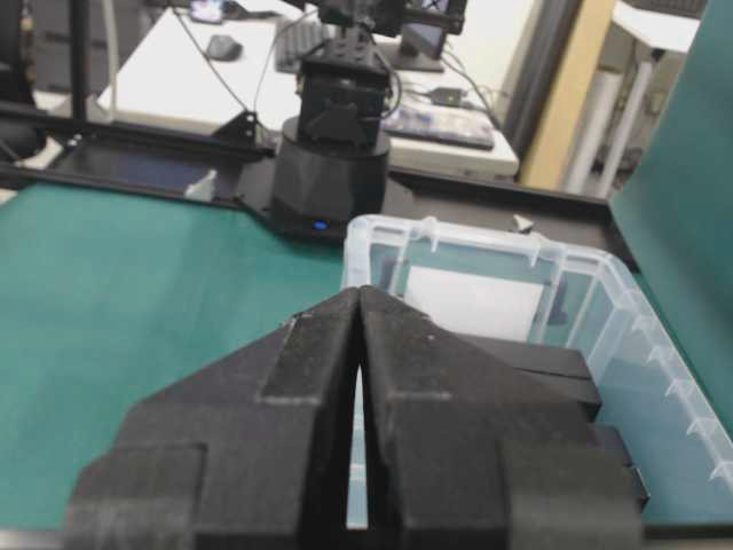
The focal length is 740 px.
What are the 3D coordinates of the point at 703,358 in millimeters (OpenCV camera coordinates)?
(307, 65, 668)

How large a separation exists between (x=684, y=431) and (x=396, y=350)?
319 mm

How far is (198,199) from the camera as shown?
0.814 meters

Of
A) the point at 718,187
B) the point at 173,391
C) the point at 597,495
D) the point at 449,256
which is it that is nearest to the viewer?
the point at 597,495

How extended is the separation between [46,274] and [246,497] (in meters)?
0.634

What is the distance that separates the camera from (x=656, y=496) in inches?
15.84

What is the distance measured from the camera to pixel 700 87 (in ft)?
2.394

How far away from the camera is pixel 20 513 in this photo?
0.433 meters

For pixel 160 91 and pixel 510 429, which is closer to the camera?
pixel 510 429

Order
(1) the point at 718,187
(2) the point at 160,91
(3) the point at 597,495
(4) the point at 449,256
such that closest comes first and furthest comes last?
(3) the point at 597,495
(4) the point at 449,256
(1) the point at 718,187
(2) the point at 160,91

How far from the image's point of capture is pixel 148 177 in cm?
85.5

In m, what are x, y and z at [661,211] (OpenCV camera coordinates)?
(0.319, -0.080, 0.792)

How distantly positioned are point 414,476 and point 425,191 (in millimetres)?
886

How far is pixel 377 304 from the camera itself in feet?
0.458

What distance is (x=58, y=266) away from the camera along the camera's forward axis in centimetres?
66.8

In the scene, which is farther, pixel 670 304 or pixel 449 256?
pixel 670 304

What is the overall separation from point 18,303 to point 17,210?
171mm

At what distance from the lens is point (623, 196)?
91.0 cm

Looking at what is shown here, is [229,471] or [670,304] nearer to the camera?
[229,471]

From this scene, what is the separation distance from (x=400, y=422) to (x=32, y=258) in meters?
0.660

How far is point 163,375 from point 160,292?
0.118 metres

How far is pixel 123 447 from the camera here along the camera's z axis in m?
0.082

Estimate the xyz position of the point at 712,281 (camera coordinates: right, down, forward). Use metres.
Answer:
(0.317, -0.004, 0.671)
